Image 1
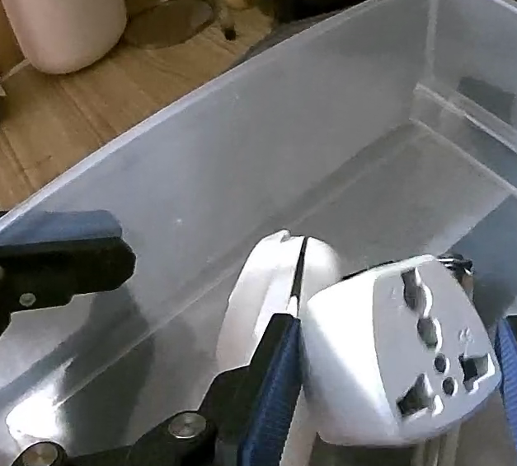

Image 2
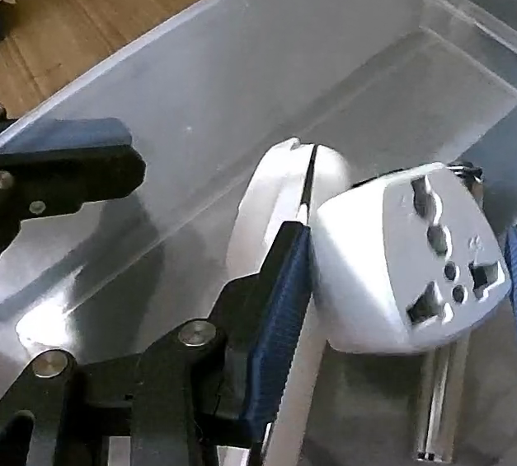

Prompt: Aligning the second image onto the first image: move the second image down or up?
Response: down

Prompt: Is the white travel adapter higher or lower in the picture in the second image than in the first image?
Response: higher

